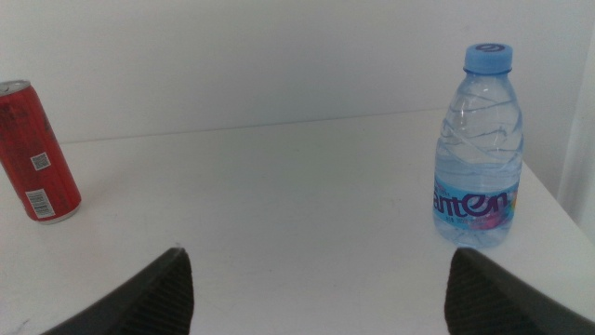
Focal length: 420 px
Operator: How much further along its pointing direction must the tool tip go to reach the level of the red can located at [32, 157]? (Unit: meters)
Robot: 0.299 m
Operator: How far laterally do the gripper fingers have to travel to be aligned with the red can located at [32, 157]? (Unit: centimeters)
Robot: left: 27.4 cm
